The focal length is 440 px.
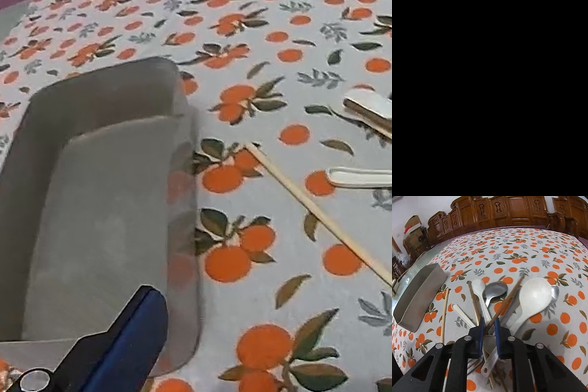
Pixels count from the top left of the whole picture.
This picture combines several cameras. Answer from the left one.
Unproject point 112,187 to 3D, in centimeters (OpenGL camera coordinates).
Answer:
(-6.0, 0.5, -31.0)

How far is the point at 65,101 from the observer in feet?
1.088

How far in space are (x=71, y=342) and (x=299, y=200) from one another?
155mm

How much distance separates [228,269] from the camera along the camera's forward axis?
245 mm

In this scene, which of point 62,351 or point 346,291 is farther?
point 346,291

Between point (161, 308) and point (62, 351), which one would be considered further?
point (62, 351)

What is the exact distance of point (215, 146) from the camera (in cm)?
31.2

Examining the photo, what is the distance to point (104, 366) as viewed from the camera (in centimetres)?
8.9

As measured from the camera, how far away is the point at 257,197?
10.74 inches

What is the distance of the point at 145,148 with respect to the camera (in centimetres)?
32.7

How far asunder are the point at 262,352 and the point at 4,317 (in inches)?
5.95

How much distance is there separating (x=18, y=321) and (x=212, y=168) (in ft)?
0.541

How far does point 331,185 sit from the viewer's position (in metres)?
0.262

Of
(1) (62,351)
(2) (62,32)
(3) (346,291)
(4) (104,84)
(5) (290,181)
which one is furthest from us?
(2) (62,32)

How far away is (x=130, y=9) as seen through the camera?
1.711 ft

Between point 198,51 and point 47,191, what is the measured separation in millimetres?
193

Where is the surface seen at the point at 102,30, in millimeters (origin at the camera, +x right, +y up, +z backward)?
(-121, 191, -498)

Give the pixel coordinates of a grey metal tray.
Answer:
(94,204)
